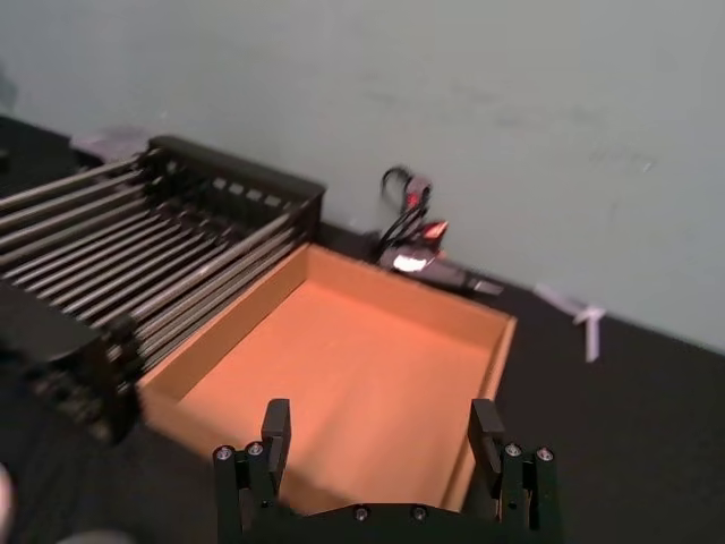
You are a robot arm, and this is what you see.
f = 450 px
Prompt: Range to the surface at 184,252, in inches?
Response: 17.6 inches

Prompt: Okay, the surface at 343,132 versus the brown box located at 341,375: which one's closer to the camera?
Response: the brown box located at 341,375

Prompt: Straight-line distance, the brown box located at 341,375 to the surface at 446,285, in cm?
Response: 15.2 centimetres

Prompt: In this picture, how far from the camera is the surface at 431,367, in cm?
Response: 36.4 centimetres

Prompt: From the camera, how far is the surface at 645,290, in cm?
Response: 41.8 centimetres

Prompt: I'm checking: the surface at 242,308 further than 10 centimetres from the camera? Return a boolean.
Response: true

